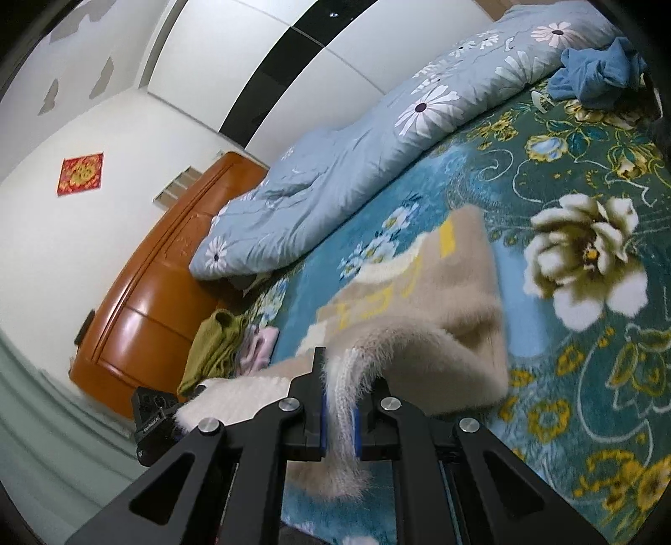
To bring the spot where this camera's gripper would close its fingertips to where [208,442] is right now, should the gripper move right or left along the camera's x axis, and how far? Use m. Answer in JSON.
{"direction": "left", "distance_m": 0.039}

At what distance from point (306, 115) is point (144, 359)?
1695 millimetres

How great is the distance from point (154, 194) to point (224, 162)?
20.07 inches

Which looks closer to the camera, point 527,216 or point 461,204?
point 527,216

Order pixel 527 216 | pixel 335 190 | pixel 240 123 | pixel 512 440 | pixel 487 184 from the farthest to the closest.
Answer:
1. pixel 240 123
2. pixel 335 190
3. pixel 487 184
4. pixel 527 216
5. pixel 512 440

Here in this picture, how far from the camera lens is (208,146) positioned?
153.3 centimetres

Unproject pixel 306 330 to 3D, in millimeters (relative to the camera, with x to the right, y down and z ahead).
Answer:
(-62, 89, 555)

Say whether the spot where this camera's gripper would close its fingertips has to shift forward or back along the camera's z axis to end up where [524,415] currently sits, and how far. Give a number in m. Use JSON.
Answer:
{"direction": "forward", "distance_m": 0.020}

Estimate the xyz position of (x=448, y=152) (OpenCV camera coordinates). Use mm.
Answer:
(233, -282, 440)

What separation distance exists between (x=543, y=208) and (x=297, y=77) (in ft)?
5.596

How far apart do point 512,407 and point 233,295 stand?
1.163 metres

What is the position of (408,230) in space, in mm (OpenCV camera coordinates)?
(130, -106, 437)

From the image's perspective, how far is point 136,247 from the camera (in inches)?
40.09

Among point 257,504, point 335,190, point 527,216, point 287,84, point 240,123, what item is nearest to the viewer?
point 257,504

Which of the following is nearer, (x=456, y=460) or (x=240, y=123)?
(x=456, y=460)

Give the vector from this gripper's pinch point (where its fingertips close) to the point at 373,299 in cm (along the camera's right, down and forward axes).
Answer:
(4.9, -2.3, 21.4)

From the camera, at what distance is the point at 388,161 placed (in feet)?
1.807

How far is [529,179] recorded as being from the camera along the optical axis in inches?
9.77

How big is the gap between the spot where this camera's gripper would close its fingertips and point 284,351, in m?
0.487

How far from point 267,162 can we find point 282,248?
1.323 meters

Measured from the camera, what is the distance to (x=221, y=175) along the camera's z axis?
1375 mm

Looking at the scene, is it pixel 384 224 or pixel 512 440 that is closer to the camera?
pixel 512 440

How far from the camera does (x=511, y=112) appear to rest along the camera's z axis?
0.319m

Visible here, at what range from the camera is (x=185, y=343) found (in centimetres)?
91.9

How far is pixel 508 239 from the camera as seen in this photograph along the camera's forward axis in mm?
248

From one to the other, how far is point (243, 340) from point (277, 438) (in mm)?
586

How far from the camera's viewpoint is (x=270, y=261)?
867 millimetres
